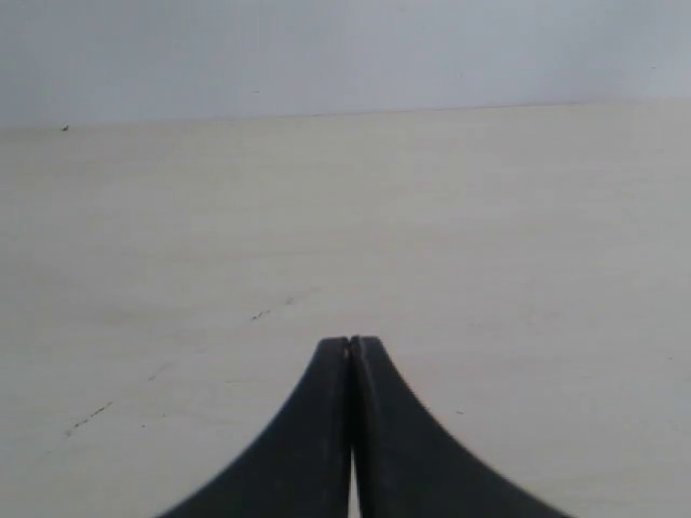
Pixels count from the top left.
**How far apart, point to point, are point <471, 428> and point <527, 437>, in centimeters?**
I'd say 3.2 cm.

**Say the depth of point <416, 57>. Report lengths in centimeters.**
About 65.9 cm.

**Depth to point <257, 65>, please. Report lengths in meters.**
It's roughly 0.647 m from the lens.

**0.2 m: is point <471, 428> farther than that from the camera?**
Yep

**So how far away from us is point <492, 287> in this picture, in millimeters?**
414 mm, roughly.

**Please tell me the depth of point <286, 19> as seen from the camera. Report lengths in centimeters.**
Around 61.8 cm.

